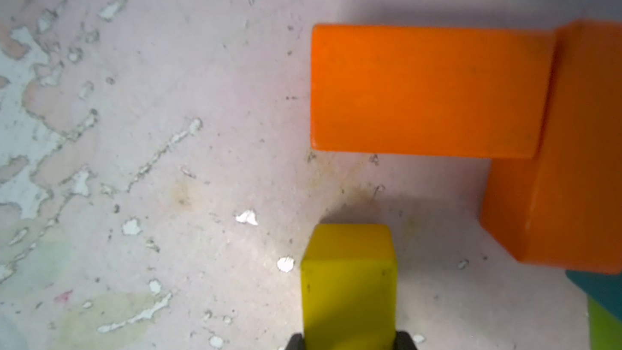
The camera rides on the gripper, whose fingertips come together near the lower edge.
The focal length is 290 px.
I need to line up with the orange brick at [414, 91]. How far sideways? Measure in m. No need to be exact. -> Right by 0.02 meters.
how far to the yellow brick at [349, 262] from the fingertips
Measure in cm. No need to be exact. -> About 3 centimeters.
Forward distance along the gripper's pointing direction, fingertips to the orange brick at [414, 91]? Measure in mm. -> About 15 millimeters.
